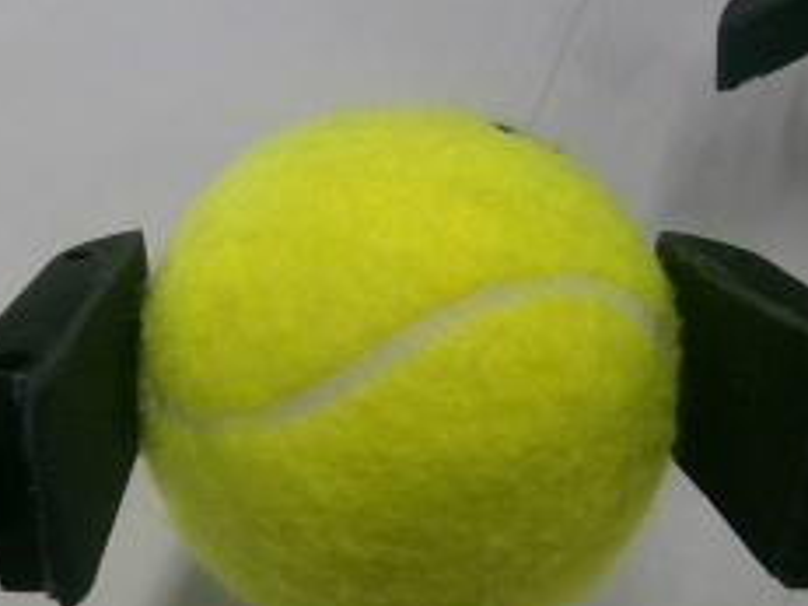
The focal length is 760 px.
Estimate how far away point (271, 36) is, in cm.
20.2
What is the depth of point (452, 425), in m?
0.060
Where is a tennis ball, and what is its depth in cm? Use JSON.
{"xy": [414, 327], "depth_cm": 6.0}
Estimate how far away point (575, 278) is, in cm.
6.4
